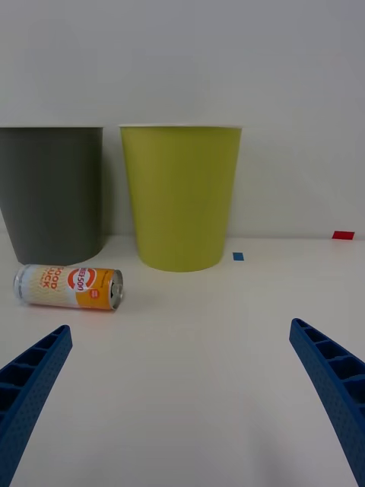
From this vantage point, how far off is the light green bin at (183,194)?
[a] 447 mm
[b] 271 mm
a
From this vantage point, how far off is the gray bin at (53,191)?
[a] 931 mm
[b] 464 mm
b
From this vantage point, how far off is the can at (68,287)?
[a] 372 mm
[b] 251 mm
a
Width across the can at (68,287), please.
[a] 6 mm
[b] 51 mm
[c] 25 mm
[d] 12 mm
b
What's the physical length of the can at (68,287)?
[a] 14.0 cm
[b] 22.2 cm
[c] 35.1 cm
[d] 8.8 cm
a
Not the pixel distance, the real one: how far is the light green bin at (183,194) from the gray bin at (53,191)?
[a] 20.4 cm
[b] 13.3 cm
a
